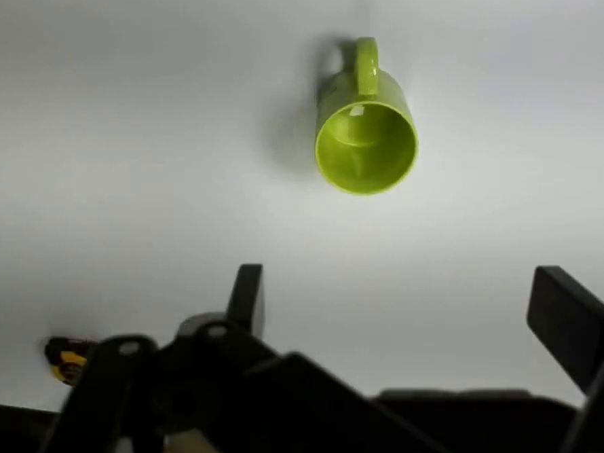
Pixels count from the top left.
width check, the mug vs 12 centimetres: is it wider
No.
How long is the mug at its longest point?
14 centimetres.
